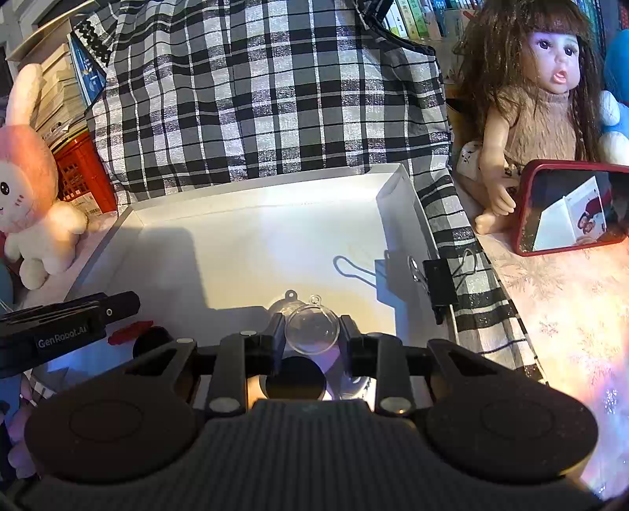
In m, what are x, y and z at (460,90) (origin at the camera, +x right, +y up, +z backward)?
(0.154, 0.162, -0.239)

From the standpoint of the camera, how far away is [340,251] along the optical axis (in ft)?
0.748

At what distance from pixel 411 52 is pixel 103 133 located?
342 mm

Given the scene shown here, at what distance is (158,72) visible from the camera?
23.6cm

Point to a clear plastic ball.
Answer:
(313, 334)

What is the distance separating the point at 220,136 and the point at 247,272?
143 millimetres

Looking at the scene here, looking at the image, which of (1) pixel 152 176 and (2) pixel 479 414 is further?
(1) pixel 152 176

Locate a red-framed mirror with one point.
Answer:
(570, 208)

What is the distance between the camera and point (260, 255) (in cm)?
24.1

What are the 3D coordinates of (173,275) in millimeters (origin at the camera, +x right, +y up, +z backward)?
(-122, -23, -242)

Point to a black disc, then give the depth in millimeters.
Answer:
(295, 379), 153 millimeters

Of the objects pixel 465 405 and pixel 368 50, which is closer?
pixel 465 405

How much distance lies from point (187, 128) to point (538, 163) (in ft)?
1.017

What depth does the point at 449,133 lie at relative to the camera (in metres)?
0.249

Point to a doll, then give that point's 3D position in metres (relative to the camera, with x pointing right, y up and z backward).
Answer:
(539,90), at (0.202, 0.140, -0.170)

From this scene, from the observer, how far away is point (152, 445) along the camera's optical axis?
0.039 meters

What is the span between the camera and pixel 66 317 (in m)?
0.114

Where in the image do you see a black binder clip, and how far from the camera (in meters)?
[440, 283], 0.150 meters

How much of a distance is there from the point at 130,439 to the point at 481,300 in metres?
0.199

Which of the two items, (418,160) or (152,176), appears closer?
(418,160)

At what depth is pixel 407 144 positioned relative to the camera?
0.880 ft

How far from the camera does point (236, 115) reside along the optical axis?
10.35 inches
